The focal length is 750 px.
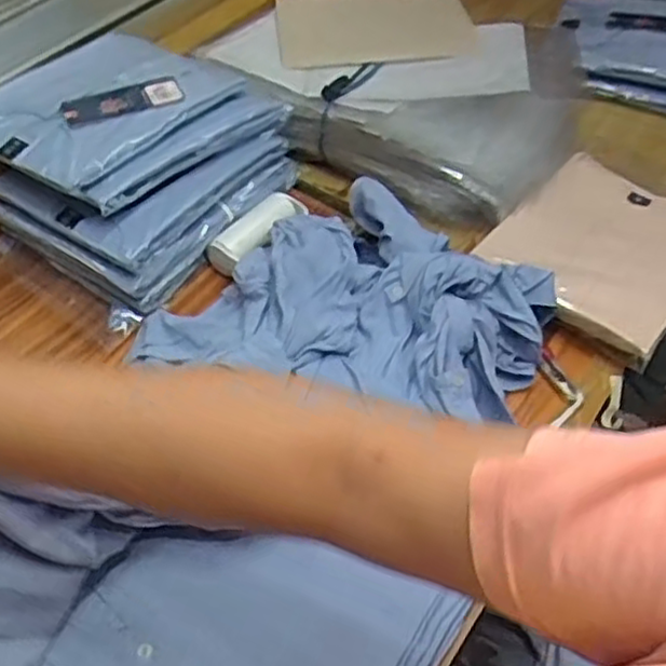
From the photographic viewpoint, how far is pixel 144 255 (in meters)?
0.74

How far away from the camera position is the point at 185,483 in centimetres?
33.1

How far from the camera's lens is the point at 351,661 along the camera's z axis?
21.56 inches

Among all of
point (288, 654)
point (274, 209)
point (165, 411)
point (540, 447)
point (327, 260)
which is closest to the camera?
point (540, 447)

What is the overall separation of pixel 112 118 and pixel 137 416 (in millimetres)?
517

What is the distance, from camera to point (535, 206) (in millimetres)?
867

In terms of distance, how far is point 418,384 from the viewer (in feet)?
2.25

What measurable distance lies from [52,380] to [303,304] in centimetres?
42.6

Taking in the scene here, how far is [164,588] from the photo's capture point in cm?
55.9

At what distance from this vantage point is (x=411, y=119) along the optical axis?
2.940ft

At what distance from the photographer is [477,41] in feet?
3.46

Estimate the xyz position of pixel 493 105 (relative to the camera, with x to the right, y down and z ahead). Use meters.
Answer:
(0.187, -0.262, 0.899)

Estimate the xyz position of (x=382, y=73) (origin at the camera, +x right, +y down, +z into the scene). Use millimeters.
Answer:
(61, -312, 945)

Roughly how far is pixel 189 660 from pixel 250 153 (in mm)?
517

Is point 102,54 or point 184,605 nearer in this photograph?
point 184,605

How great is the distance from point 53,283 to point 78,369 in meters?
0.50

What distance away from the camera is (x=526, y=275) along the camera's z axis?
29.48 inches

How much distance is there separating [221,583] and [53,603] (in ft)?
0.40

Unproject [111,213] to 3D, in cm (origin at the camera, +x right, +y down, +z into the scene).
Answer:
(-21.3, -11.3, 74.1)

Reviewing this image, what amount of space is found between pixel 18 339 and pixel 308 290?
28.3 centimetres

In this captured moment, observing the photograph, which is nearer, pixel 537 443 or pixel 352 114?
pixel 537 443

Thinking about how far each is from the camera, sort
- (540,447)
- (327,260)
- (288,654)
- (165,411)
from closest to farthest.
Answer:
(540,447) < (165,411) < (288,654) < (327,260)

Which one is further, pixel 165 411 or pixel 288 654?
pixel 288 654
